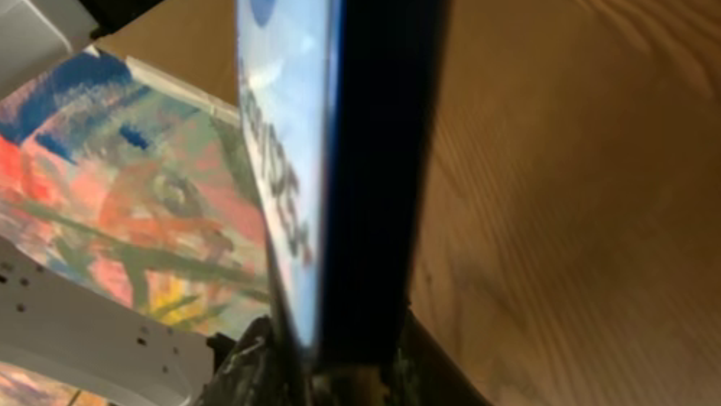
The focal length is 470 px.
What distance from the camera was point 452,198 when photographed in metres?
0.466

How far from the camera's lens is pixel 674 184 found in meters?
0.303

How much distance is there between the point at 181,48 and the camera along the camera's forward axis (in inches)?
29.86

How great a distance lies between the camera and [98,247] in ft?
3.419

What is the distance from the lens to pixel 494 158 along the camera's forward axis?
1.440 feet

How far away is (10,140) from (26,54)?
2.723 ft

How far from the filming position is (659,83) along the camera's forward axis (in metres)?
0.335

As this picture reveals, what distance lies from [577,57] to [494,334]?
0.780 feet

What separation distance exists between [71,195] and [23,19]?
89.6 centimetres

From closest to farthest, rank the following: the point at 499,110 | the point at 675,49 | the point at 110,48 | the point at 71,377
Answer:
1. the point at 71,377
2. the point at 675,49
3. the point at 499,110
4. the point at 110,48

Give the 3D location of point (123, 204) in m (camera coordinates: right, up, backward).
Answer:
(-0.511, -0.004, -0.969)

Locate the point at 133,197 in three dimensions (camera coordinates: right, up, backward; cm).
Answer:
(-48.5, 1.2, -96.1)

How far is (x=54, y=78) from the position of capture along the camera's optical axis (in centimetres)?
76.5

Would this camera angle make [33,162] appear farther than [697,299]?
Yes

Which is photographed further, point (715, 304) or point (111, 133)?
point (111, 133)

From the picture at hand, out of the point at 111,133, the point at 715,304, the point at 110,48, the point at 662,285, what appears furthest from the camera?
the point at 111,133

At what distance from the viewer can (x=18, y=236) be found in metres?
0.978

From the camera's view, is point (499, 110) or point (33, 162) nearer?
point (499, 110)

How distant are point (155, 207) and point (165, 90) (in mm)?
296

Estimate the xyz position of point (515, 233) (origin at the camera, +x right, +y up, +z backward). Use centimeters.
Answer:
(12.3, -2.4, -39.0)

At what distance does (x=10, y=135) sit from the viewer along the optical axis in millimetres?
818

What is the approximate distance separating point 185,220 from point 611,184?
0.893 meters

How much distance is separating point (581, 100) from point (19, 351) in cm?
44.1
